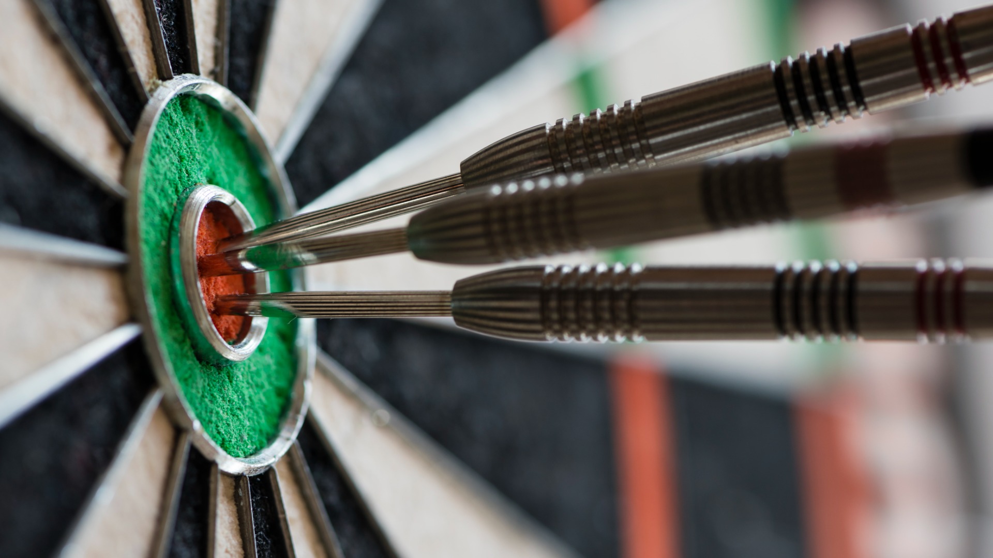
The red inner bullseye at pixel x=224, y=284 is how far from the metal ring around bullseye at pixel x=145, y=296? Answer in a sentence. -> The straight-line distance between the metal ring around bullseye at pixel x=145, y=296 and the red inner bullseye at pixel x=224, y=284 is 11 mm.
camera to the metal ring around bullseye at pixel x=145, y=296 distance pls
Answer in a sentence. -> The distance between the lens and the metal ring around bullseye at pixel x=145, y=296 is 107 mm.
Give the true size of the metal ring around bullseye at pixel x=145, y=296 along its longest axis. Answer in a sentence. -> Measured along its longest side, the metal ring around bullseye at pixel x=145, y=296 is about 35 mm.
